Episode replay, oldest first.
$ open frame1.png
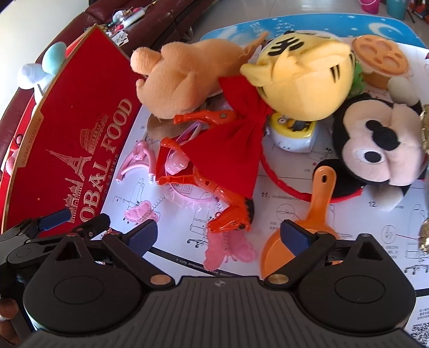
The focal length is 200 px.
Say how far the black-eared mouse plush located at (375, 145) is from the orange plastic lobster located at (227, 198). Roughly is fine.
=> 16 cm
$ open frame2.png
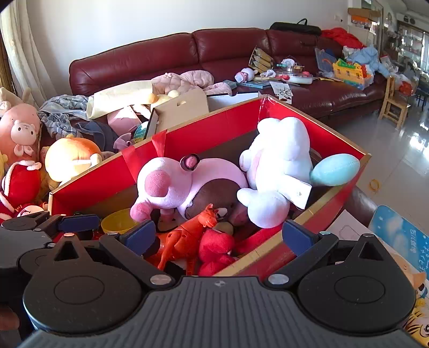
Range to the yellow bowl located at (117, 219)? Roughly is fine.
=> 36 cm
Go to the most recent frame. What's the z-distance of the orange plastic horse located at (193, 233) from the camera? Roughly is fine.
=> 30 cm
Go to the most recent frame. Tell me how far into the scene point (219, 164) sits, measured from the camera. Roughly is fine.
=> 35 cm
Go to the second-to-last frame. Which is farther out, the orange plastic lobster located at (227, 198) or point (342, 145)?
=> The orange plastic lobster located at (227, 198)
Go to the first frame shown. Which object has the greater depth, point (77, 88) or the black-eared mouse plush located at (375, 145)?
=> Point (77, 88)
